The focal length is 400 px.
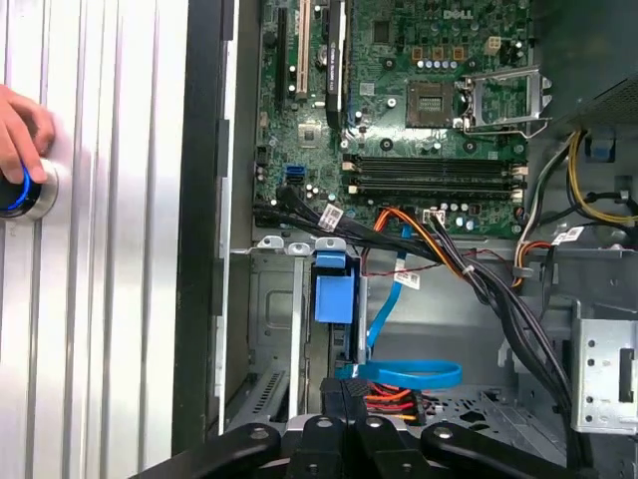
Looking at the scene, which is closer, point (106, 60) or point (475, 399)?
point (475, 399)

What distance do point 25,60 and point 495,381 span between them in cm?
57.1

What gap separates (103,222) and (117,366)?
0.147 m

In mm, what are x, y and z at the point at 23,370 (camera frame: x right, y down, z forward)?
(-301, 130, 401)

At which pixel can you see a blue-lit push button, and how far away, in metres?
(24, 192), 0.376 metres

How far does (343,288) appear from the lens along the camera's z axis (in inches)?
8.78

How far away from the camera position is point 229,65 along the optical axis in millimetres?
217

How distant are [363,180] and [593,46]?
0.189 m

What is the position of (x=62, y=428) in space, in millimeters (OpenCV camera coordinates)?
(-259, 188, 398)

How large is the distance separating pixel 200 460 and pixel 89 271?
0.365 metres

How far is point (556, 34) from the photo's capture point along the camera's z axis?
321 millimetres

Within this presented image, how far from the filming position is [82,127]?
1.318ft

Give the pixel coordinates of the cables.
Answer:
(478, 280)

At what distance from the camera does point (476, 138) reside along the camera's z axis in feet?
1.167

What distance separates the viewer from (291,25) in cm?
36.7

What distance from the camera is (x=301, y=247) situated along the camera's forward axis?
22.4cm

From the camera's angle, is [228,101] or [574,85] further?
[574,85]

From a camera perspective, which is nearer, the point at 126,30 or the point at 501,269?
the point at 501,269

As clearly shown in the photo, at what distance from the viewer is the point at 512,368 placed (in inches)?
14.50
